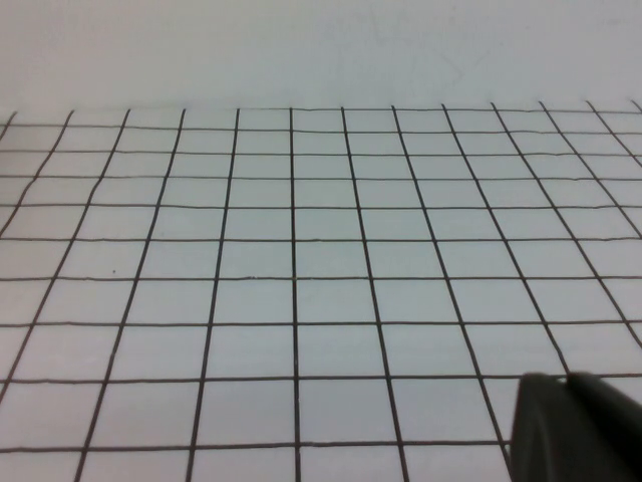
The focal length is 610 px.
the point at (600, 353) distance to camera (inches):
14.7
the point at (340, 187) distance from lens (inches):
19.5
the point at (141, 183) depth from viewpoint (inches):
19.0
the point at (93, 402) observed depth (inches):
12.8
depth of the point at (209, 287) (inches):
15.4
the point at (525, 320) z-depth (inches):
15.3
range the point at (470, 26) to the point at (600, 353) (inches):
13.5
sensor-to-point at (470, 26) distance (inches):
22.8
